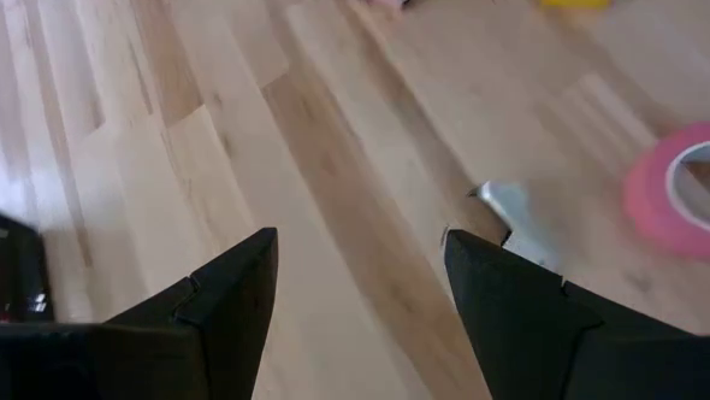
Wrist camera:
how far is the pink tape roll at (676,195) away from the gripper tips
No need to be exact.

roughly 6 inches

